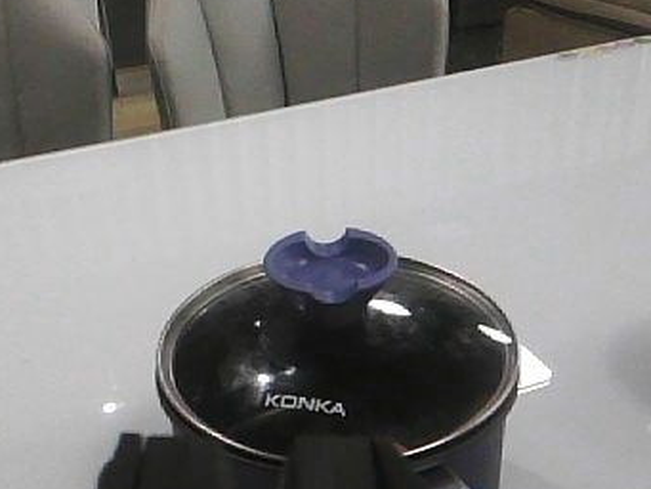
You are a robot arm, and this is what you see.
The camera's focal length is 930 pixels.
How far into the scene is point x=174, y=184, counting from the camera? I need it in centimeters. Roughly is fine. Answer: Its depth is about 86 centimeters.
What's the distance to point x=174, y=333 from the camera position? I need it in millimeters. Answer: I'd say 469 millimeters.
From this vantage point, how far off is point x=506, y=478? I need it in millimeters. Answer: Close to 496 millimeters.
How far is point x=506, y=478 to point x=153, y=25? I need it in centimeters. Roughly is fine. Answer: Roughly 100 centimeters in a straight line.
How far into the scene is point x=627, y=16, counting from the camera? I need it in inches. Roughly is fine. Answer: 69 inches from the camera.
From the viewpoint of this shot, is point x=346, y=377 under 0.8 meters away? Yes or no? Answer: Yes.
